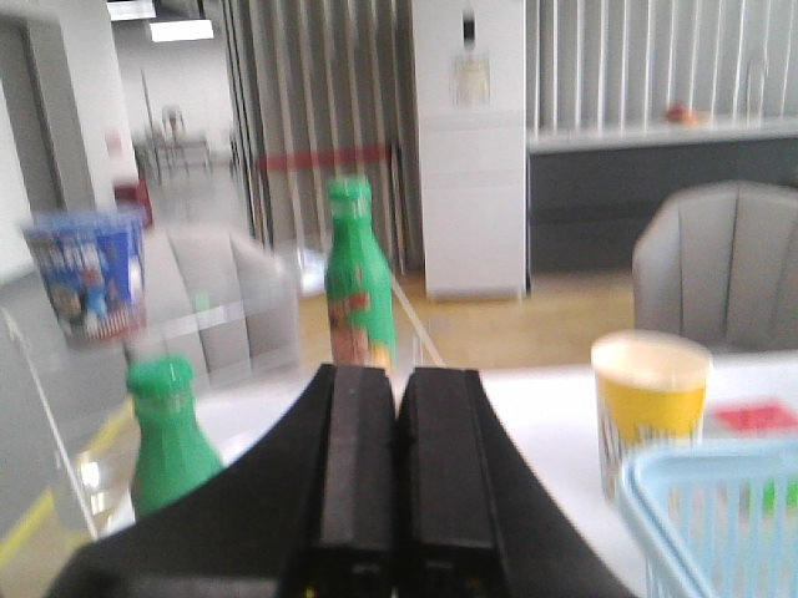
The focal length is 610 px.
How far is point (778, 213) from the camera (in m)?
1.559
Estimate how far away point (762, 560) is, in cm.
49.8
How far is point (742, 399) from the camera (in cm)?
89.2
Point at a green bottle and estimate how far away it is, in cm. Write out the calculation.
Pixel: (358, 273)
Opposite edges: (326, 276), (389, 271)
Size in pixels = sqrt((389 - 326)**2 + (276 - 271)**2) = 63 px
Physical size ~ 6.2 cm
Distance = focal length * physical size / size in pixels = 610 * 6.2 / 63 = 60.0 cm
